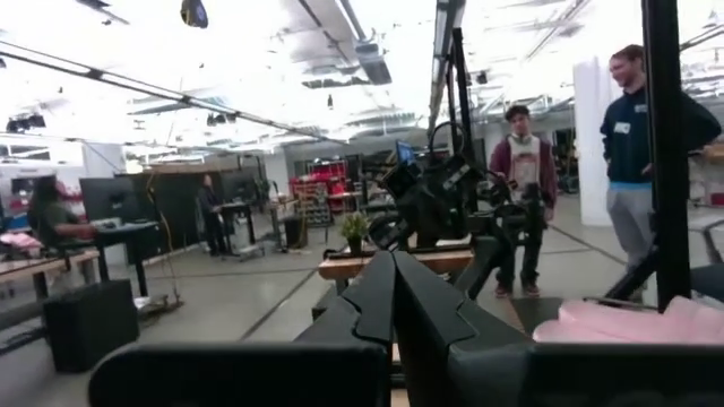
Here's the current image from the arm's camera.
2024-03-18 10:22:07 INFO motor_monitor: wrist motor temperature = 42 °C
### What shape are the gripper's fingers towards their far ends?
Tapered to a point

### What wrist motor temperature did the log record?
The log recorded a wrist motor temperature of 42 °C.

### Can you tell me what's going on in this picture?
A black gripper points out into a busy open workshop with a robot arm ahead, two people standing on the right, and others at desks on the left.

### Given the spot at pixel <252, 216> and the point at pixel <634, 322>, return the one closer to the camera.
the point at pixel <634, 322>

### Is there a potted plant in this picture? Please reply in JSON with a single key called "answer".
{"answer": "yes"}

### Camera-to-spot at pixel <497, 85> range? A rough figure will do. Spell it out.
five hundred twenty-seven centimetres

